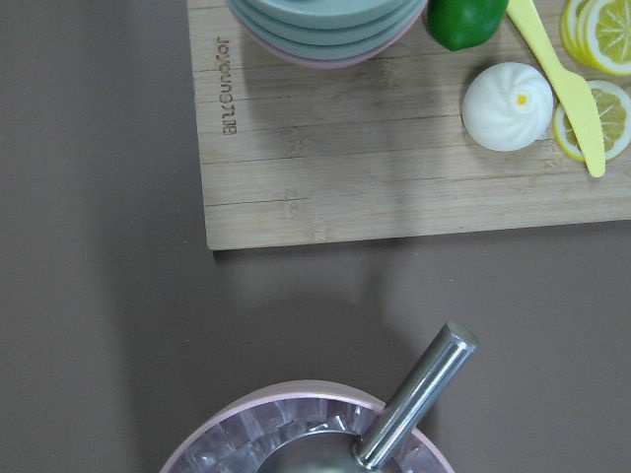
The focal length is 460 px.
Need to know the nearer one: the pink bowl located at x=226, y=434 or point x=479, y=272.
pink bowl located at x=226, y=434
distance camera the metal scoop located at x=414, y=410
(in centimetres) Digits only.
23.5
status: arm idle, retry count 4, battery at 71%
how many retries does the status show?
the status shows 4 retries.
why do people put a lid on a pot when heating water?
a lid keeps the heat in so the water boils faster.
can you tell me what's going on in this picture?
it's a top-down view of a grey table with a wooden cutting board holding stacked dishes, toy-like food and a yellow knife, plus a pink bowl of clear ice-like cubes with a metal scoop in it.
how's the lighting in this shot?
a bit dim, with soft shadows
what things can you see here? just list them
cutting board, stacked dishes, green pepper-like item, white bun, yellow knife, lemon slices, pink bowl, clear cubes, metal scoop
